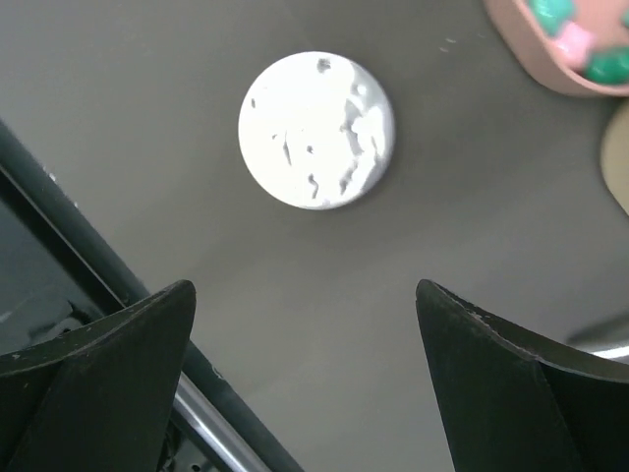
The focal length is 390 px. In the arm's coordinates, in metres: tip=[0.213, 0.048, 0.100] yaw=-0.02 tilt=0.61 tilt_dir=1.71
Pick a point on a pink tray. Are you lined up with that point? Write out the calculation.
Pink tray: pixel (529, 43)
Spot straight below the gripper: (322, 231)
Offset right in the picture ≈ 0.094 m
Offset up in the picture ≈ 0.100 m
Picture right, in the arm's axes = (cos(yaw), sin(yaw)) = (cos(-0.02), sin(-0.02)) = (1.000, -0.020)
Picture up, in the arm's axes = (-sin(yaw), cos(yaw)) = (0.020, 1.000)
Move = offset right × picture right + offset up × picture up = 0.094 × (1.000, -0.020) + 0.100 × (0.020, 1.000) = (0.096, 0.098) m
New position = tip + move = (0.213, 0.048) + (0.096, 0.098) = (0.309, 0.146) m
Distance to move = √(0.096² + 0.098²) = 0.137 m
Lined up (within 0.02 m)? 0.137 ≥ 0.02, so no
